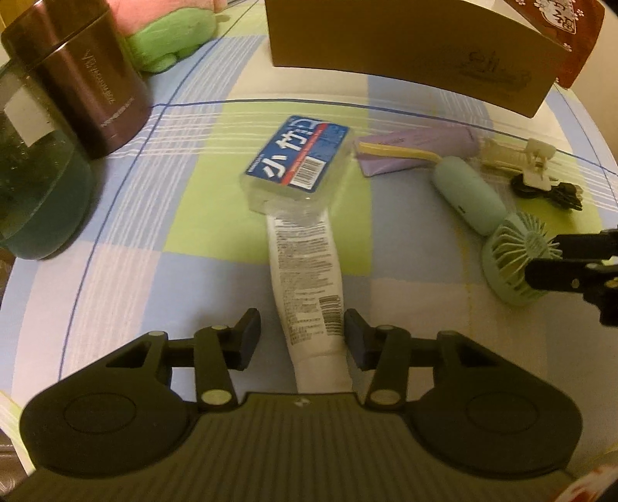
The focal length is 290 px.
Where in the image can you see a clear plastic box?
[299,162]

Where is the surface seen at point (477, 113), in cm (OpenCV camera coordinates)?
(19.9, -14.9, 25.7)

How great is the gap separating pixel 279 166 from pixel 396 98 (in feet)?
0.568

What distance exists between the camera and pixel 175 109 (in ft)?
0.890

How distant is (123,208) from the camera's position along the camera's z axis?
0.706 ft

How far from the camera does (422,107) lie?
0.259m

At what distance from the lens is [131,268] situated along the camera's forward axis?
0.623 feet

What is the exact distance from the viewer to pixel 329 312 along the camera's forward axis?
0.153m

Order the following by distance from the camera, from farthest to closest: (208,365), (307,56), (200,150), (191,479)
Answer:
(307,56), (200,150), (208,365), (191,479)

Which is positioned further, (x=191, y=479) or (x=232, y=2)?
(x=232, y=2)

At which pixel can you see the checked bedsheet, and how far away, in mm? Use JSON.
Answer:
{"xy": [155, 239], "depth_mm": 200}

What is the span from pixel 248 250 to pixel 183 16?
312 mm

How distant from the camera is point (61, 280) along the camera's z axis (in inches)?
7.29

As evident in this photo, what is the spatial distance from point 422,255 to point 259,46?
33.9cm

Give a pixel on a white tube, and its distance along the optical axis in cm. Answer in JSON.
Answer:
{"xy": [307, 286], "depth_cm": 16.1}

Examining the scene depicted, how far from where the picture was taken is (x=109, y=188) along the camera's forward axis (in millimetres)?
227

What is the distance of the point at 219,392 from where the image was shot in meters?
0.063

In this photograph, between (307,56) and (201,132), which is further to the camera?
(307,56)

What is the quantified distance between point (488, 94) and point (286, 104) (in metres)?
0.241

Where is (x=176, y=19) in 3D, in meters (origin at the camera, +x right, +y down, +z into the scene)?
(-0.153, -0.276, 0.246)
